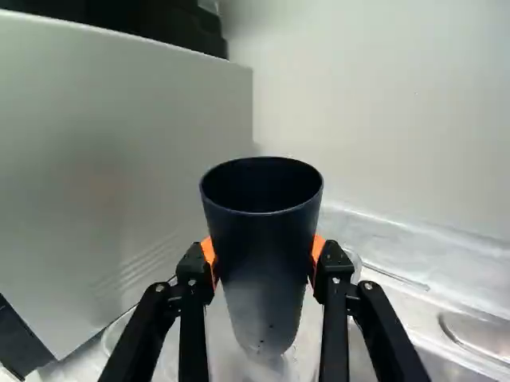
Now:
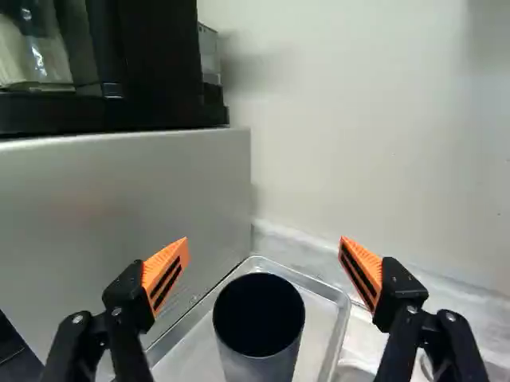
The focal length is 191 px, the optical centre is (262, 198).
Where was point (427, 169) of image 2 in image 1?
[452, 106]
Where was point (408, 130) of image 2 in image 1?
[432, 61]
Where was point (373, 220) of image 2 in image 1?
[387, 172]
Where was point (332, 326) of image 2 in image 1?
hidden
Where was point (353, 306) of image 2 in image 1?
[365, 268]
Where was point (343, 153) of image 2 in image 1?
[357, 96]
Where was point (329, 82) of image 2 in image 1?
[342, 10]
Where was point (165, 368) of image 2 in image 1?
hidden
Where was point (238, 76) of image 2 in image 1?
[238, 16]
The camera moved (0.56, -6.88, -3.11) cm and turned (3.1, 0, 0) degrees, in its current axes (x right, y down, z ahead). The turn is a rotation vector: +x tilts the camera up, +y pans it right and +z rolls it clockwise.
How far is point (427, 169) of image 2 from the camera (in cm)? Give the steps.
Same point in image 1: (452, 106)
Lens distortion: too large to triangulate
Depth ≈ 29.4 cm
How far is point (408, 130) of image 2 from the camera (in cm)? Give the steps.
Same point in image 1: (432, 61)
Lens distortion: too large to triangulate
Depth ≈ 29.2 cm
